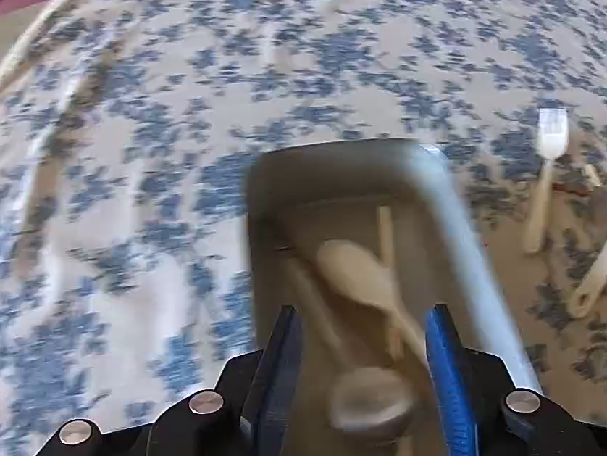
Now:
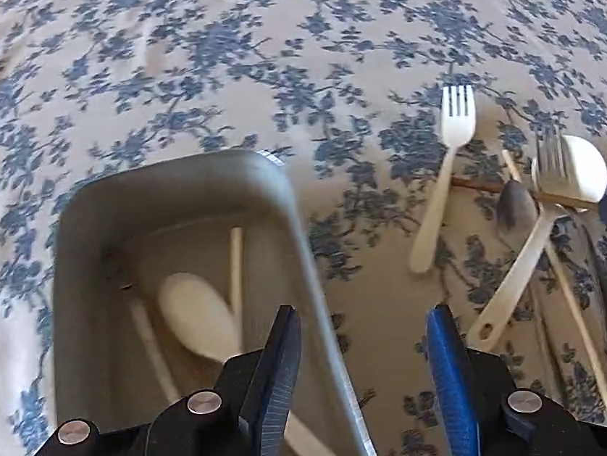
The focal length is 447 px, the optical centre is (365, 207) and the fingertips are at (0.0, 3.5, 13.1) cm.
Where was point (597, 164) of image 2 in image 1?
out of view
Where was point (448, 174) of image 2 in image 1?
[548, 180]
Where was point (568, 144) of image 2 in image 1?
out of view
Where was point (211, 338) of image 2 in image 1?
[374, 292]
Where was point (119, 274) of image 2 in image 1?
[276, 237]
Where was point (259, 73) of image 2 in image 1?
[384, 82]
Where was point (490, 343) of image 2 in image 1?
[585, 309]
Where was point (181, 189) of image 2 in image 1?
[343, 168]
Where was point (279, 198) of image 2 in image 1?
[429, 182]
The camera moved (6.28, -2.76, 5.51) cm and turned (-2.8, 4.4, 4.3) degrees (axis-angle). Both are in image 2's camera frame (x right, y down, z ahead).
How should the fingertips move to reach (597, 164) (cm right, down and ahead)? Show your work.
In image 1: out of view, so can't triangulate
Depth by eye ≈ 28.5 cm
Right of the camera ≈ 16.4 cm
Down from the camera ≈ -3.0 cm
From the fingertips = (right, down, depth) − fingertips = (16.4, -3.0, 28.5) − (0.0, 3.5, 13.1) = (16.4, -6.5, 15.4) cm
Between the fingers? no
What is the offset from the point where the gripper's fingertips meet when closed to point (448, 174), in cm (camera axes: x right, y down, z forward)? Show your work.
In image 1: (548, 180)
Lens distortion: too large to triangulate
Depth by eye ≈ 28.6 cm
Right of the camera = (x − centre x) × depth ÷ focal length = (448 − 365) × 28.6 ÷ 447 = 5.3 cm
Down from the camera = (y − centre y) × depth ÷ focal length = (174 − 207) × 28.6 ÷ 447 = -2.1 cm
From the fingertips = (right, down, depth) − fingertips = (5.3, -2.1, 28.6) − (0.0, 3.5, 13.1) = (5.3, -5.6, 15.5) cm
Between the fingers? no
